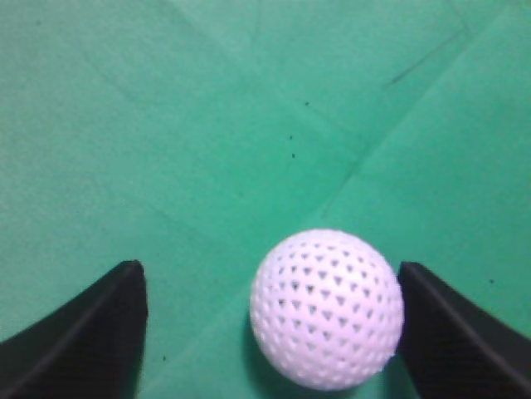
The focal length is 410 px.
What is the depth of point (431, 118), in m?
0.132
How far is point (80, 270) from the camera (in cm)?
13.1
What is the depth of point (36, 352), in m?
0.072
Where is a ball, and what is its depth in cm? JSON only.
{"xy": [327, 305], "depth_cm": 9.3}
